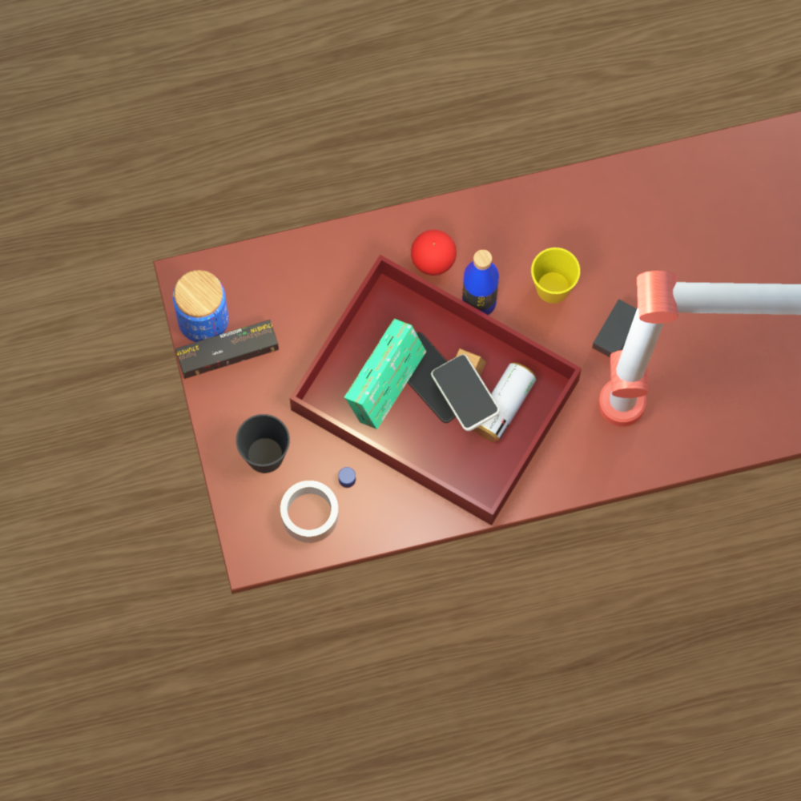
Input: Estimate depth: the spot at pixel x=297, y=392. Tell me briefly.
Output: Approximately 5.43 m.
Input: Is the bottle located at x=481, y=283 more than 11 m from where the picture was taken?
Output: no
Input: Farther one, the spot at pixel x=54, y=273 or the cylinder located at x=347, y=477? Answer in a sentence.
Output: The spot at pixel x=54, y=273 is the more distant one.
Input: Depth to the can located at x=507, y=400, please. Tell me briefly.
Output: 5.45 m from the camera.
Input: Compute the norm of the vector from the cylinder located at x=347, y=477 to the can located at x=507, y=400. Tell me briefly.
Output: Just about 0.30 m.
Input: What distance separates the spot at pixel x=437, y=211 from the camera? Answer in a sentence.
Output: It's 5.60 m away.
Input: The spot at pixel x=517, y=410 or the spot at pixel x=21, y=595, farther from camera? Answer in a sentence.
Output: The spot at pixel x=21, y=595 lies farther out.
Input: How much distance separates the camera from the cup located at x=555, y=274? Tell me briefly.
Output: Close to 5.57 m.
